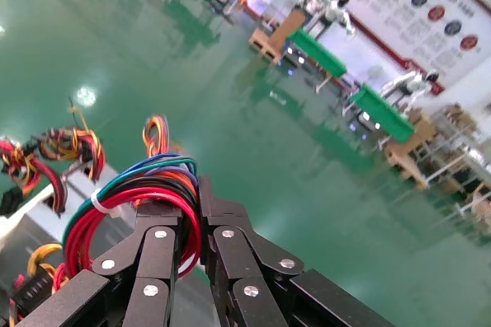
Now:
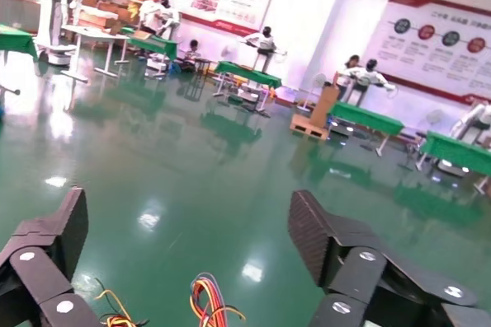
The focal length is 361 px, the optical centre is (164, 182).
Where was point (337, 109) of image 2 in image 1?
[297, 36]
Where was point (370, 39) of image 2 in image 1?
out of view
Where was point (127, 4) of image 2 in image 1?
out of view
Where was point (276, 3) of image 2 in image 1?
out of view
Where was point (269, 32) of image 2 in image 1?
out of view
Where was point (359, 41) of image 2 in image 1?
out of view
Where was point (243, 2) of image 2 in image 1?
out of view
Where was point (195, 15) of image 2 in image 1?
out of view
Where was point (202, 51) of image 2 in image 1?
out of view
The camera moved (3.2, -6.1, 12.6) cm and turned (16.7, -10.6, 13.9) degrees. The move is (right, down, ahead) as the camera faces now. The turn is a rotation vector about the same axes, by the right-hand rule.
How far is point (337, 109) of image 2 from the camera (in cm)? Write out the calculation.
Match in image 1: (297, 36)
Lens distortion: small
Corrected for the turn = (297, 36) rotated by (-16.7, 10.6, -13.9) degrees = (336, 106)
Disparity in y = 106 - 109 = -3 px, too small to triangulate
Depth by eye ≈ 472.8 cm
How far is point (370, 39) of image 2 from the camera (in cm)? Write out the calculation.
Match in image 1: out of view, so can't triangulate
Depth by eye ≈ 482.2 cm
